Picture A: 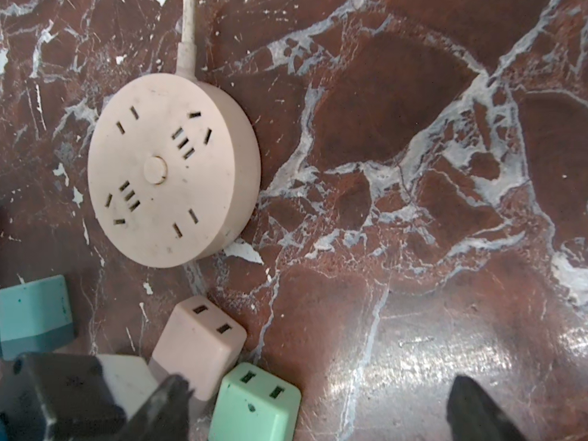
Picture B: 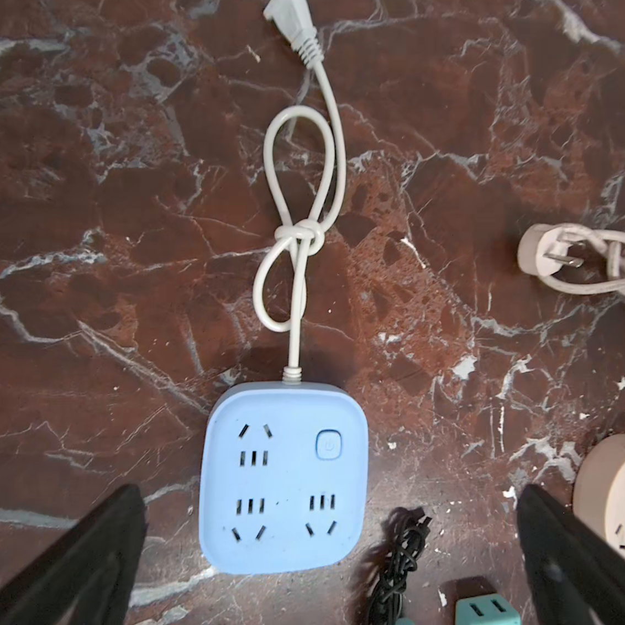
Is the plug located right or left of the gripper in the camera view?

Right.

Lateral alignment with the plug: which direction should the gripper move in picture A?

Left.

